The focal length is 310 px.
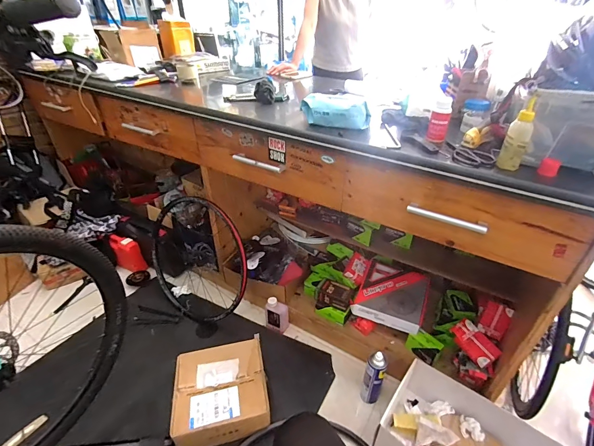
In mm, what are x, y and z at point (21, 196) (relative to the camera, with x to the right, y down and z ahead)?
(-1371, -131, 1684)

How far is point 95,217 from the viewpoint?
1724 millimetres

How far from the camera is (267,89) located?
1.050 m

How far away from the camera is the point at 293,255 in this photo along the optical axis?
1401 mm

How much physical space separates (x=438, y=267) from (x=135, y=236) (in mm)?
1409

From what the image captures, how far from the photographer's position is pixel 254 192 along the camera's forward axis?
4.899 feet

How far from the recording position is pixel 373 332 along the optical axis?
1.188 metres

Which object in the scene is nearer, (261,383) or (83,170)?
(261,383)

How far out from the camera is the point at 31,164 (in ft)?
5.695

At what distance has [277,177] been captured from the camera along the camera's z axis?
995 millimetres

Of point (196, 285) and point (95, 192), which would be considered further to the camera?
point (95, 192)

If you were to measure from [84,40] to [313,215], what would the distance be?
1456 mm

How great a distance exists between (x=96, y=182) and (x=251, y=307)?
1.144 metres

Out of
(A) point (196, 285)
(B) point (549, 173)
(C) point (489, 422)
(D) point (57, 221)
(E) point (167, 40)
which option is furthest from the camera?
(D) point (57, 221)

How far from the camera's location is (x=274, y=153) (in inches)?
37.62

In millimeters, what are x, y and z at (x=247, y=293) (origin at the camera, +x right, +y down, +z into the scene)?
(-224, 328, 1464)

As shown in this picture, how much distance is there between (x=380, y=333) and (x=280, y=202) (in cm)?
71.3

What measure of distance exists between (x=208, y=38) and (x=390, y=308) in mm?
1630

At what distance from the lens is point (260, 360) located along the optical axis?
1.085 metres

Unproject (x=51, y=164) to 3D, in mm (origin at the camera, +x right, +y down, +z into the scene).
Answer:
(-1346, -321, 1851)

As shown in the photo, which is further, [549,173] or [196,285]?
[196,285]

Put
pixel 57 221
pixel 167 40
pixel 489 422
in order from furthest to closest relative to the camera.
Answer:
pixel 57 221, pixel 167 40, pixel 489 422

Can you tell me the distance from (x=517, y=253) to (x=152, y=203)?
1.514m
